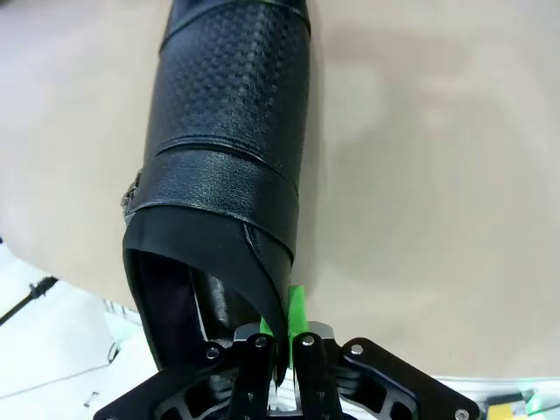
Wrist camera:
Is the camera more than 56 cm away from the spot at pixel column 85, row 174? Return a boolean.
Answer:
False
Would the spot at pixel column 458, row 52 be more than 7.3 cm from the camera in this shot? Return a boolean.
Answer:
True
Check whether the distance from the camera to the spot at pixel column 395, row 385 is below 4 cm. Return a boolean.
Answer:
False
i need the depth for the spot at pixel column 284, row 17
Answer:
12.1 cm.
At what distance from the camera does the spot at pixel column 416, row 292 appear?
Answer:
20.6 cm.
